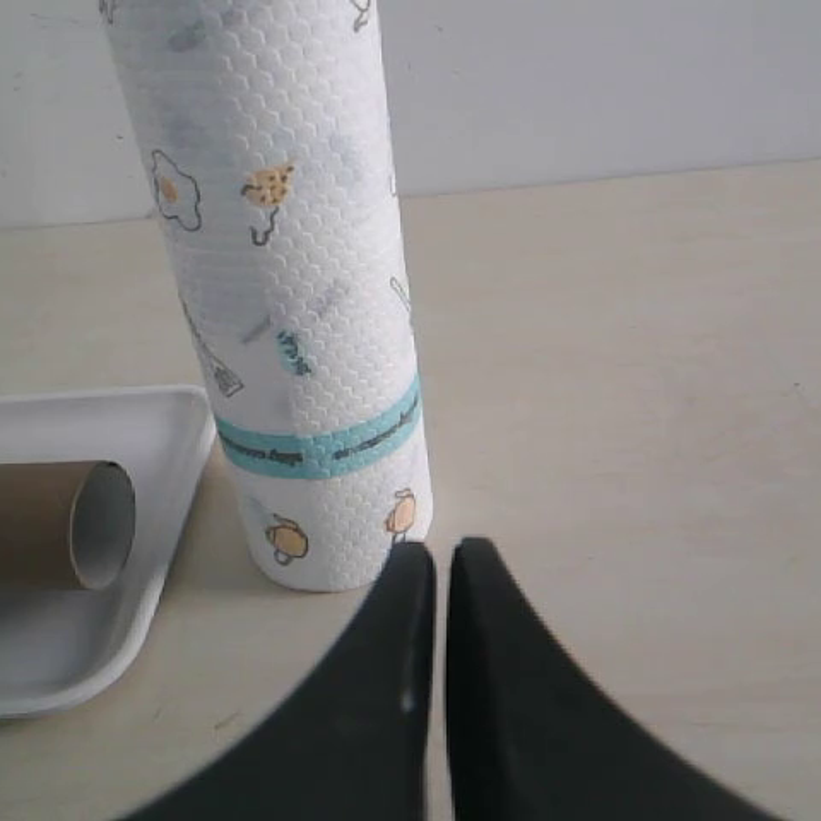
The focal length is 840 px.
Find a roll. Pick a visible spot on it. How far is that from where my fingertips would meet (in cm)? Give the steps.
Where the fingertips would meet: pixel (445, 598), depth ≈ 12.0 cm
Roll: pixel (255, 98), depth ≈ 23.7 cm
Ahead = object depth − fingertip depth = 23.7 − 12.0 = 11.7 cm
Right of the fingertips ≈ -5.3 cm
Down from the fingertips ≈ -10.9 cm
Total distance = √(ahead² + right² + down²) = √(11.7² + (-5.3)² + (-10.9)²) = 16.8 cm
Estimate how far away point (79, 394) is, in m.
0.47
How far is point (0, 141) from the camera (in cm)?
64.5
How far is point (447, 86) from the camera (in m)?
0.63
